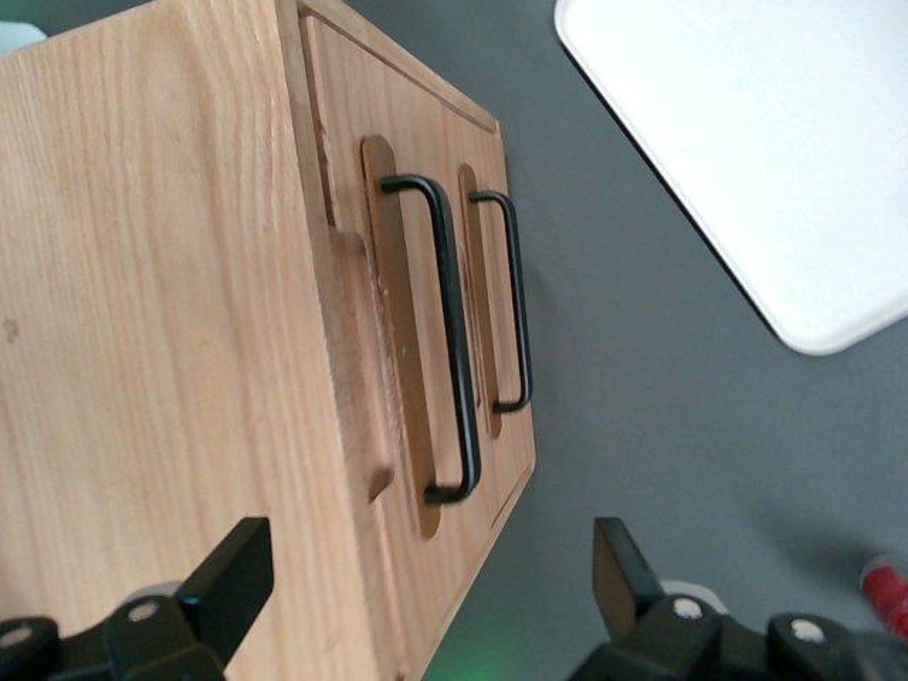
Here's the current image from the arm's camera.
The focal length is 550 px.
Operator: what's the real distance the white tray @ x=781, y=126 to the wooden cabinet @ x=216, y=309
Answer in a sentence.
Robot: The estimated distance from the wooden cabinet @ x=216, y=309 to the white tray @ x=781, y=126 is 0.451 metres.
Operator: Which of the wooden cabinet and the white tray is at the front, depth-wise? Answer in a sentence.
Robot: Out of the wooden cabinet and the white tray, closest to the camera is the wooden cabinet.
